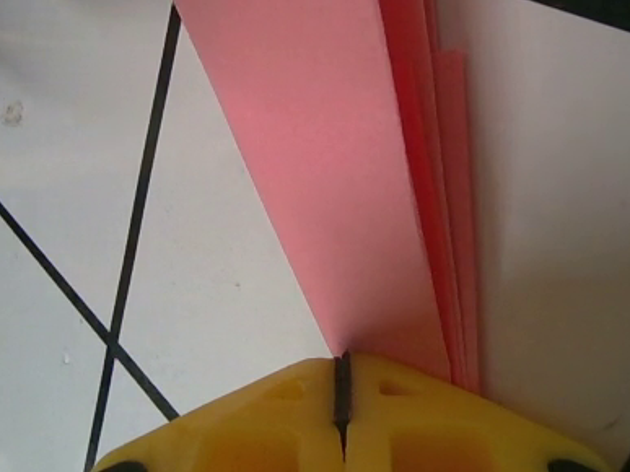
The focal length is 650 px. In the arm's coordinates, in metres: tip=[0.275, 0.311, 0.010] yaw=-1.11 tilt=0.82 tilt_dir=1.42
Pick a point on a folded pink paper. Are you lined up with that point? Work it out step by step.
Folded pink paper: at (300, 52)
Going straight down, the gripper lands at: (363, 385)
Gap right in the picture ≈ 0.001 m
Gap up in the picture ≈ 0.049 m
Picture right, in the arm's axes = (cos(yaw), sin(yaw)) = (cos(-1.11), sin(-1.11)) = (0.445, -0.896)
Picture up, in the arm's axes = (-sin(yaw), cos(yaw)) = (0.896, 0.445)
Move = gap right × picture right + gap up × picture up = 0.001 × (0.445, -0.896) + 0.049 × (0.896, 0.445) = (0.044, 0.021) m
Goal = tip + move = (0.275, 0.311) + (0.044, 0.021) = (0.319, 0.332) m
Length of the move = √(0.044² + 0.021²) = 0.049 m
Lined up (within 0.02 m)? 0.049 ≥ 0.02, so no
